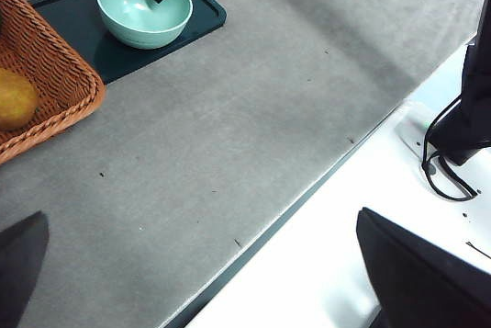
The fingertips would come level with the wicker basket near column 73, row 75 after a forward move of 32.3cm.
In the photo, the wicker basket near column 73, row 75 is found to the left of the gripper.
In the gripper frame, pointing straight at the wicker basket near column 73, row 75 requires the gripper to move down.
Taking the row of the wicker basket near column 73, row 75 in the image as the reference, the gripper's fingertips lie below it.
